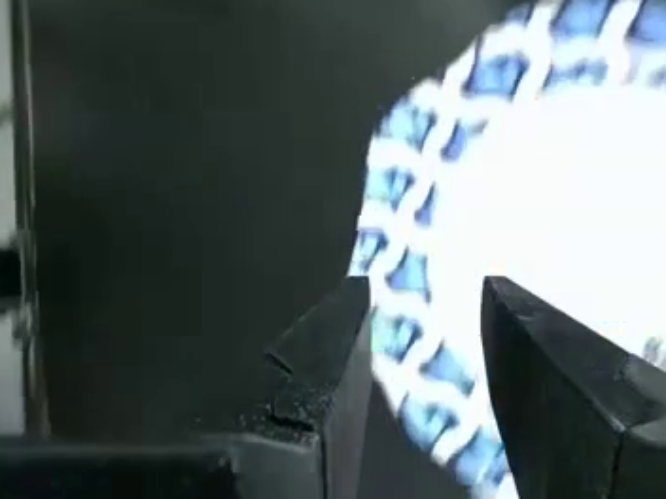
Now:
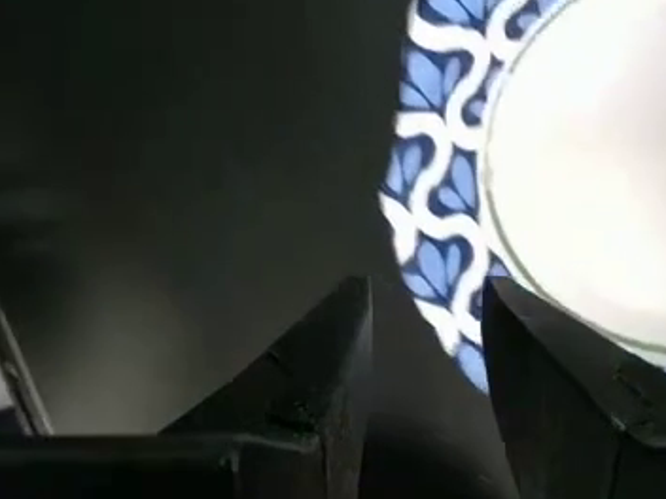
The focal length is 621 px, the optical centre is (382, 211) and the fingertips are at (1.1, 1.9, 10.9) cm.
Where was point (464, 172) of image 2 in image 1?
[414, 267]
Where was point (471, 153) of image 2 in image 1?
[420, 250]
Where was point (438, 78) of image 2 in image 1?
[388, 188]
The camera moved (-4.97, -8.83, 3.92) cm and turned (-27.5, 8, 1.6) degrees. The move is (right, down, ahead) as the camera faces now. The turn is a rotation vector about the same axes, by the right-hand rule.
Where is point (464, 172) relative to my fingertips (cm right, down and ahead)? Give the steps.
Match in image 1: (414, 267)
Lens distortion: small
Without the rotation = (414, 267) rotated by (27.5, -8, -1.6) degrees = (322, -45)
Disparity in y = -45 - 172 = -217 px
Pixels from centre = -45 - 211 = -256 px
Depth = (focal length × move down - pixels from centre × move ahead) / disparity = (621 × (-8.83) - (-256) × 3.92) / (-217) = (-5483.43 - (-1003.52)) / (-217) = -4479.91 / (-217) = 20.6 cm
Right of the camera = (x - centre x) × depth / focal length = (464 - 382) × 20.6 / 621 = 2.7 cm
Down from the camera = (y - centre y) × depth / focal length = (172 - 211) × 20.6 / 621 = -1.3 cm
Offset = (right, down, depth) - fingertips = (2.7, -1.3, 20.6) - (1.1, 1.9, 10.9) = (1.6, -3.2, 9.7) cm
Is that point where the fingertips would close? no
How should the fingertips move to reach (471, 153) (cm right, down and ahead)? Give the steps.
Match in image 1: (420, 250)
Lens distortion: small
Without the rotation = (420, 250) rotated by (27.5, -8, -1.6) degrees = (328, -65)
Disparity in y = -65 - 153 = -218 px
Pixels from centre = -65 - 211 = -276 px
Depth = (focal length × move down - pixels from centre × move ahead) / disparity = (621 × (-8.83) - (-276) × 3.92) / (-218) = (-5483.43 - (-1081.92)) / (-218) = -4401.51 / (-218) = 20.2 cm
Right of the camera = (x - centre x) × depth / focal length = (471 - 382) × 20.2 / 621 = 2.9 cm
Down from the camera = (y - centre y) × depth / focal length = (153 - 211) × 20.2 / 621 = -1.9 cm
Offset = (right, down, depth) - fingertips = (2.9, -1.9, 20.2) - (1.1, 1.9, 10.9) = (1.8, -3.8, 9.3) cm
Is that point where the fingertips would close? no
